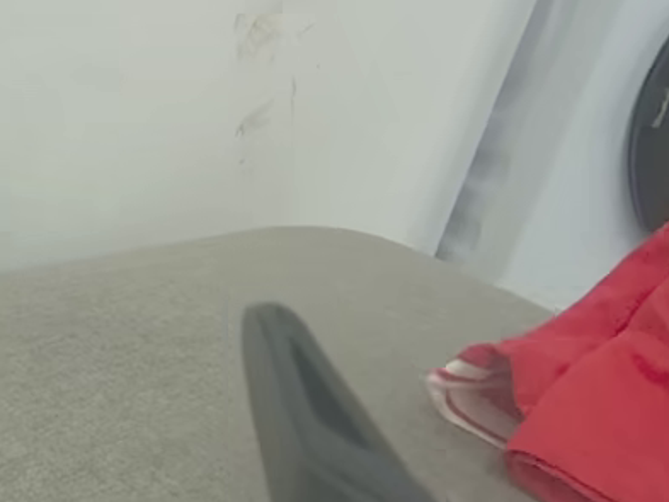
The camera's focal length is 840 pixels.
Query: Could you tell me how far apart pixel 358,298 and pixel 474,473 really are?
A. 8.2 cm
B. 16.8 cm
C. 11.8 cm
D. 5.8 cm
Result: B
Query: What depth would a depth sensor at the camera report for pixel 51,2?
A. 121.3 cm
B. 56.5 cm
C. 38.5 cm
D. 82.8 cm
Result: B
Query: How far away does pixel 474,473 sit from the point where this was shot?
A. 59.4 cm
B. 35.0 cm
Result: B
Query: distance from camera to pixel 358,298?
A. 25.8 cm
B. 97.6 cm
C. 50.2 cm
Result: C
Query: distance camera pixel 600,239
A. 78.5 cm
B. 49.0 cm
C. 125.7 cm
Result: C
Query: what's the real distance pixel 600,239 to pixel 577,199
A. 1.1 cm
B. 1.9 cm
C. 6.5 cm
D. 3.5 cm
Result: C
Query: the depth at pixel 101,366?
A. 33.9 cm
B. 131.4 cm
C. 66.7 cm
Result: A
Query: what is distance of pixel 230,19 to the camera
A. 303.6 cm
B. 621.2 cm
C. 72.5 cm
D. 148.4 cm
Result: C
